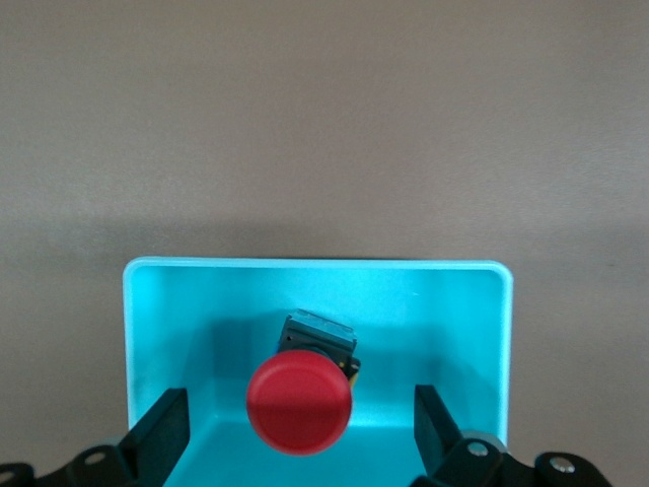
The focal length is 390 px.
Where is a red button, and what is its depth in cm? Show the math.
Position in the image: (298, 401)
Edge pixels: (246, 402), (351, 402)
Size in the image = 351 − 246 = 105 px
Actual size ≈ 4.2 cm
Depth = focal length × actual size ÷ size in the image = 390 × 4.2 ÷ 105 = 15.6 cm
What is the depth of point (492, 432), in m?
0.16
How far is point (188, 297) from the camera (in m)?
0.20
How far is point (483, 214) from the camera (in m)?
0.21
